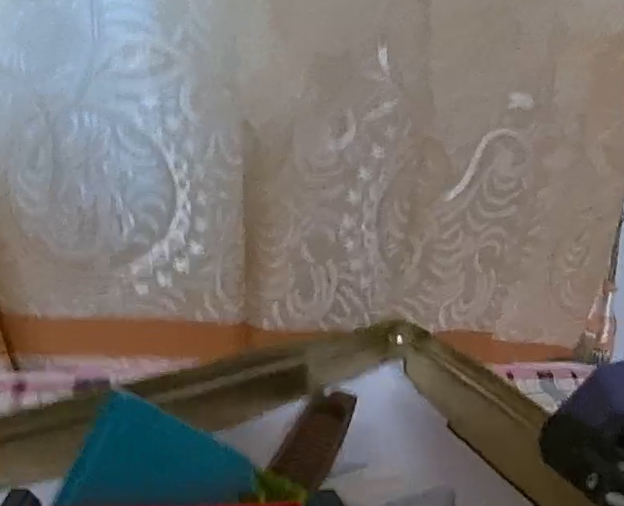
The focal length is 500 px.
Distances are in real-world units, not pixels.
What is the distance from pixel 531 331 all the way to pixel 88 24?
0.361 metres

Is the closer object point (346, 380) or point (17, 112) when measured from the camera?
point (17, 112)

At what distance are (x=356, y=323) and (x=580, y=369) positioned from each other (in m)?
0.235

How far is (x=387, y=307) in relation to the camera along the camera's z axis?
0.316 m

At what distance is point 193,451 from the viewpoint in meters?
0.112

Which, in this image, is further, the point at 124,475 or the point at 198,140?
the point at 198,140

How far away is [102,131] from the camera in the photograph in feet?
0.745

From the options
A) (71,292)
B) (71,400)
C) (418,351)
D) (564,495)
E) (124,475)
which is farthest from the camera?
(418,351)

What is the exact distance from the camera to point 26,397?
22.9cm

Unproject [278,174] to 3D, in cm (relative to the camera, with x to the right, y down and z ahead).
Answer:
(-1.7, -4.3, 27.2)

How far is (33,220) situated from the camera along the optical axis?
0.239 metres

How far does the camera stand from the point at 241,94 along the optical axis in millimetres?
246

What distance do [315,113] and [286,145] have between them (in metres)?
0.024

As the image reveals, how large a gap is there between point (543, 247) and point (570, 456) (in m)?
0.219

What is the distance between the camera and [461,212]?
0.985 feet

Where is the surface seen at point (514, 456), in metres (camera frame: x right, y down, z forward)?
(0.115, 0.099, 0.234)

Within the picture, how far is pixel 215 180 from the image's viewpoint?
10.04 inches
